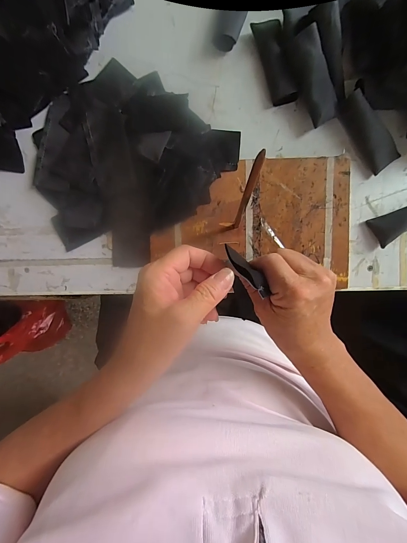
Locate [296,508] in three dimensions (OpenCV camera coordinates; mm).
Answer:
(55, 139, 156)

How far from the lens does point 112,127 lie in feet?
1.194

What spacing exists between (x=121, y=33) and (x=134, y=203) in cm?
23.8

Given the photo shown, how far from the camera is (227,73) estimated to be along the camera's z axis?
36.8 centimetres

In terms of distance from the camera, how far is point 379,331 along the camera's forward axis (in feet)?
2.784

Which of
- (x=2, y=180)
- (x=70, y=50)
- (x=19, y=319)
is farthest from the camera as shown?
(x=19, y=319)

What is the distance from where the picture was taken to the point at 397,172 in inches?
14.33

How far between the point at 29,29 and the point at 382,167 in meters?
0.484

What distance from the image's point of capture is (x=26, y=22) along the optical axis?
0.330 meters

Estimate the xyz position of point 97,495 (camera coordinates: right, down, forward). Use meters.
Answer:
(-0.064, 0.135, 0.160)

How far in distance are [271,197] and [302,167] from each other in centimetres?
5.6

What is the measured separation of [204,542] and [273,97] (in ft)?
1.467

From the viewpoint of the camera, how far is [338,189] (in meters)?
0.359

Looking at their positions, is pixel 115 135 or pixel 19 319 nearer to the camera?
pixel 115 135

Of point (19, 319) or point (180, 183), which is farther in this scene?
point (19, 319)

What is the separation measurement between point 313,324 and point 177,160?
0.258m

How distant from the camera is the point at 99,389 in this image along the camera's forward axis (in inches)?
7.62

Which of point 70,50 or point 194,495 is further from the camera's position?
point 70,50

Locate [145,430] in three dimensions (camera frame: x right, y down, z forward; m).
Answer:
(-0.043, 0.118, 0.198)

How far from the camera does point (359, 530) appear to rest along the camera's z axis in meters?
0.152

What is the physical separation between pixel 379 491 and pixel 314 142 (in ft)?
1.237

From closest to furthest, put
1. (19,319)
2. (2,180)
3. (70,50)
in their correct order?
(70,50) → (2,180) → (19,319)

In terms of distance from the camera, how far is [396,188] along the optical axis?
1.201 ft
